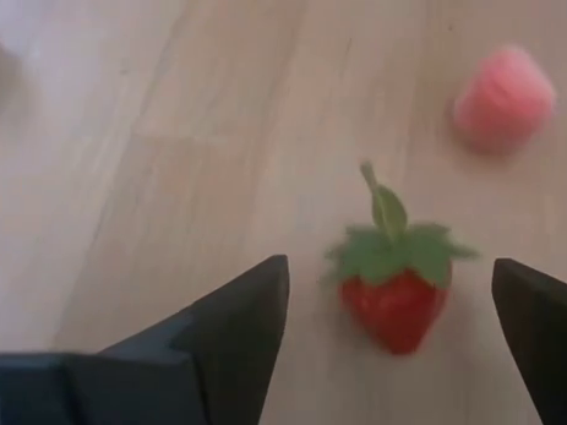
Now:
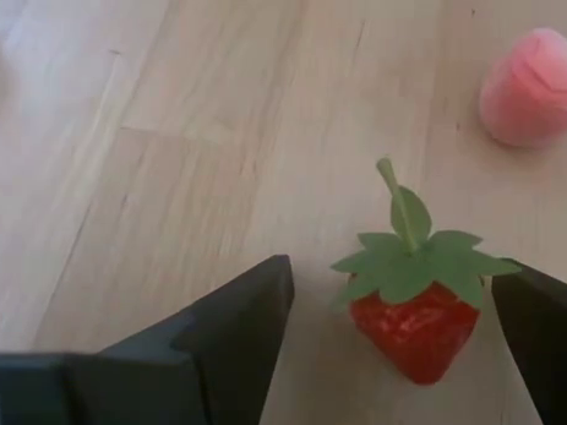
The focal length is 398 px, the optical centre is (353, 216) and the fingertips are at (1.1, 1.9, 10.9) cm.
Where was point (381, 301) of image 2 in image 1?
[363, 283]
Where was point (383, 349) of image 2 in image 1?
[364, 325]
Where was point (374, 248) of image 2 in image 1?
[358, 238]
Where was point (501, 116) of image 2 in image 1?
[472, 124]
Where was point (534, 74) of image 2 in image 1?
[498, 87]
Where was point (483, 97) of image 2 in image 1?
[456, 107]
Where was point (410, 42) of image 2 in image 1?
[394, 56]
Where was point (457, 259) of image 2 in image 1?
[428, 246]
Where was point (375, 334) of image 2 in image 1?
[358, 312]
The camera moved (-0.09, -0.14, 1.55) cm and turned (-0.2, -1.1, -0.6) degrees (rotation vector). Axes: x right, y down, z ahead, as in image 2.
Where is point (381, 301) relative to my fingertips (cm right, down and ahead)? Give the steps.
Same point in image 1: (363, 283)
Lens distortion: small
Corrected for the turn = (363, 283) rotated by (0.2, 1.1, 0.6) degrees = (370, 282)
Shift in y = 282 - 301 = -19 px
Pixels from centre = 282 - 216 = 66 px
Depth = (focal length * move down - pixels from centre * move ahead) / shift = (398 * (-0.14) - 66 * 1.55) / (-19) = (-55.72 - 102.3) / (-19) = -158.02 / (-19) = 8.3 cm
Right of the camera = (x - centre x) * depth / focal length = (381 - 353) * 8.3 / 398 = 0.6 cm
Down from the camera = (y - centre y) * depth / focal length = (301 - 216) * 8.3 / 398 = 1.8 cm
Offset = (right, down, depth) - fingertips = (0.6, 1.8, 8.3) - (1.1, 1.9, 10.9) = (-0.5, -0.1, -2.6) cm
Between the fingers? yes
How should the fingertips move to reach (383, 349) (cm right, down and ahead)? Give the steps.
Same point in image 1: (364, 325)
Lens distortion: small
Corrected for the turn = (364, 325) rotated by (0.2, 1.1, 0.6) degrees = (371, 324)
Shift in y = 324 - 349 = -25 px
Pixels from centre = 324 - 216 = 108 px
Depth = (focal length * move down - pixels from centre * move ahead) / shift = (398 * (-0.14) - 108 * 1.55) / (-25) = (-55.72 - 167.4) / (-25) = -223.12 / (-25) = 8.9 cm
Right of the camera = (x - centre x) * depth / focal length = (383 - 353) * 8.9 / 398 = 0.7 cm
Down from the camera = (y - centre y) * depth / focal length = (349 - 216) * 8.9 / 398 = 3.0 cm
Offset = (right, down, depth) - fingertips = (0.7, 3.0, 8.9) - (1.1, 1.9, 10.9) = (-0.4, 1.1, -2.0) cm
Between the fingers? yes
